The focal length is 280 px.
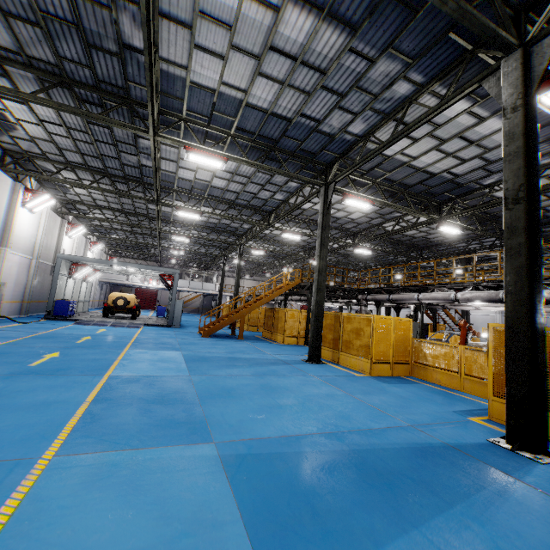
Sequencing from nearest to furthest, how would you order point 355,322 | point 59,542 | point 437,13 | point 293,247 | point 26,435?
1. point 59,542
2. point 26,435
3. point 437,13
4. point 355,322
5. point 293,247

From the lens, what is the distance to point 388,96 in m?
8.84

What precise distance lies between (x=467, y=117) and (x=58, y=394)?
1391 cm

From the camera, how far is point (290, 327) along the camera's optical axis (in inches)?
703

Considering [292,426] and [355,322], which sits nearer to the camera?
[292,426]

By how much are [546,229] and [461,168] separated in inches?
459

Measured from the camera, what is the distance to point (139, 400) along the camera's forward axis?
18.2 feet

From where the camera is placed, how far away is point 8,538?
2258 millimetres

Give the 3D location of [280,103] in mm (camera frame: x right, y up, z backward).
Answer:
(194, 5962, -9562)

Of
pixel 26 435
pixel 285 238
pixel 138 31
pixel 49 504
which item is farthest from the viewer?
pixel 285 238

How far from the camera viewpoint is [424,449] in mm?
4613

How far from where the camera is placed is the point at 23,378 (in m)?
6.22

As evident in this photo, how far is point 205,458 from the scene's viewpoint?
3.70 m

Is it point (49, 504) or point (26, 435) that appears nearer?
point (49, 504)

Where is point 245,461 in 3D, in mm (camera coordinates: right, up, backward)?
(-400, -2524, -3713)

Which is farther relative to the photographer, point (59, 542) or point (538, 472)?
point (538, 472)

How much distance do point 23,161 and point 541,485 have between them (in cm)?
2389

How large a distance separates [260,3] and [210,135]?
19.2ft

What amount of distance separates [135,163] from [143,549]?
53.8ft

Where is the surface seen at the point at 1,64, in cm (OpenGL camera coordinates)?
(-891, 684, -895)

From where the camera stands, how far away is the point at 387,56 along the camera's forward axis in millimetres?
7492

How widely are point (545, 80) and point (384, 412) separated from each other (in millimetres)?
8555

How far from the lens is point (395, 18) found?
654 cm
